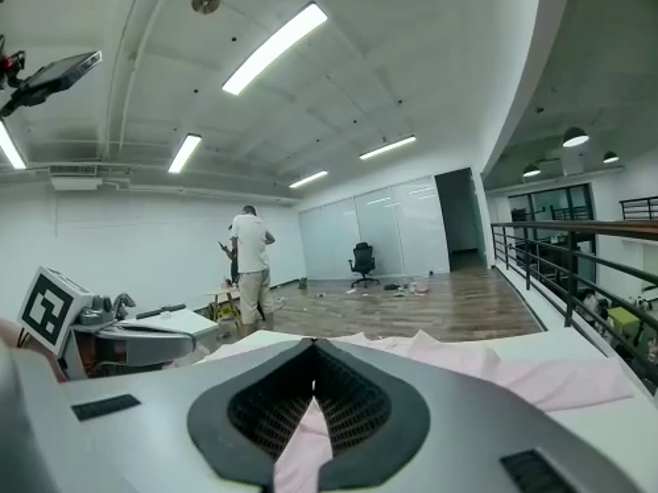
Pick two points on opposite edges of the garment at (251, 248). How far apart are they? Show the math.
True size ≈ 73.8 cm
Endpoints: (247, 214), (255, 270)
Size in pixels = √((255 - 247)² + (270 - 214)²) = 57 px
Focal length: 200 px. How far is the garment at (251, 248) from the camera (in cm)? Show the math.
Depth = focal length · true size / size in pixels = 200 · 73.8 / 57 = 258.9 cm
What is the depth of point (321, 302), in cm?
335.7
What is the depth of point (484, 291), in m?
2.614
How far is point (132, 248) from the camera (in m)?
2.955
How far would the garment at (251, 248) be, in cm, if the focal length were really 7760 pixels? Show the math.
Depth = focal length · true size / size in pixels = 7760 · 73.8 / 57 = 10047.2 cm
